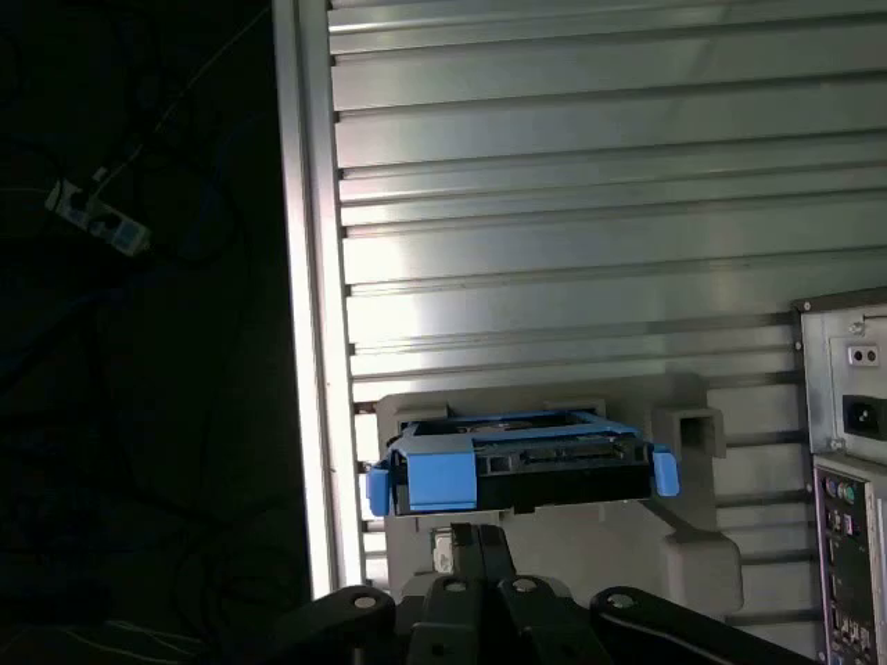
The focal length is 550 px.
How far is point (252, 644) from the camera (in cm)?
9.3
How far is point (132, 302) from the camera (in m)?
1.21
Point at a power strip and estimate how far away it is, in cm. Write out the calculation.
Location: (99, 219)
Endpoints: (50, 190), (148, 248)
Size in pixels = √((148 − 50)² + (248 − 190)²) = 114 px
True size ≈ 25.8 cm
Depth = focal length × true size ÷ size in pixels = 550 × 25.8 ÷ 114 = 124.5 cm
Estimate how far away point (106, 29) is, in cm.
122.1
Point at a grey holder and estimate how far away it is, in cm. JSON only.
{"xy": [692, 556], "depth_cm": 22.0}
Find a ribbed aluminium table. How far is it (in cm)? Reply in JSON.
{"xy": [553, 208], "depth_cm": 37.1}
